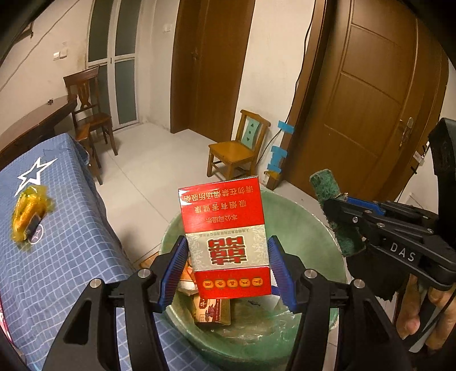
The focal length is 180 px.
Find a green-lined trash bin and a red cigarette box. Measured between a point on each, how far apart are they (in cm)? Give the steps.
Green-lined trash bin: pixel (299, 217), depth ≈ 25.8 cm
Red cigarette box: pixel (225, 237), depth ≈ 10.6 cm
Gap in the image plane ≈ 11.4 cm
Depth gap = 25.8 - 10.6 = 15.2 cm
Distance = √(gap in the image plane² + depth gap²) = √(11.4² + 15.2²) = 19.0 cm
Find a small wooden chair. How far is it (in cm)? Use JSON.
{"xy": [238, 148], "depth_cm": 122.0}
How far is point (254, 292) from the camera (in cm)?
10.6
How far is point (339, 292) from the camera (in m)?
0.061
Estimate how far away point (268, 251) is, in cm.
10.7
